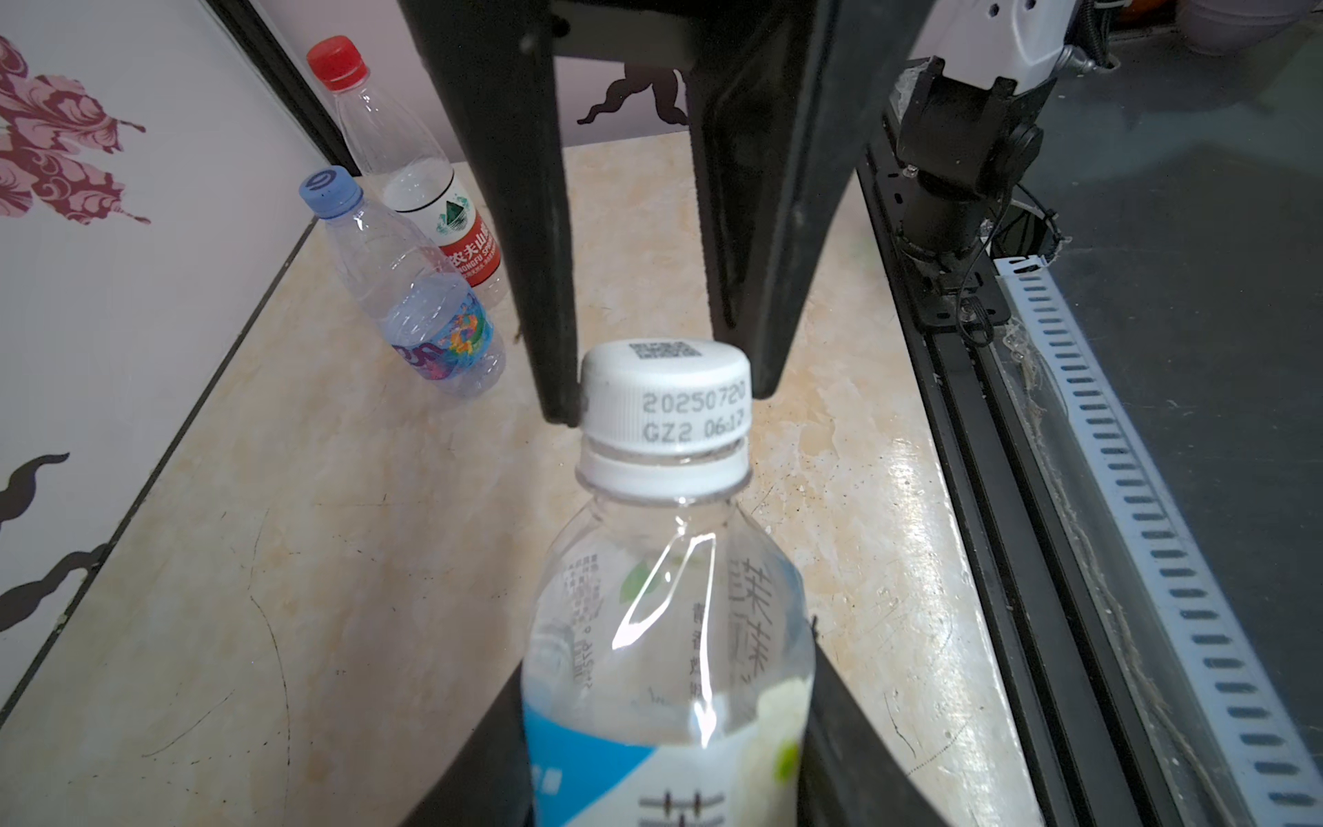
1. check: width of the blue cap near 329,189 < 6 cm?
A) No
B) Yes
B
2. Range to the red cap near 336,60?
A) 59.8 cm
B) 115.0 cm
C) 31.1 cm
C
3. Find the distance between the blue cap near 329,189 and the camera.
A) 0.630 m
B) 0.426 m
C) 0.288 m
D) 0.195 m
C
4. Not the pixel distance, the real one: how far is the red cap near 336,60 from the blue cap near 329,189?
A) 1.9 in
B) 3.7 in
B
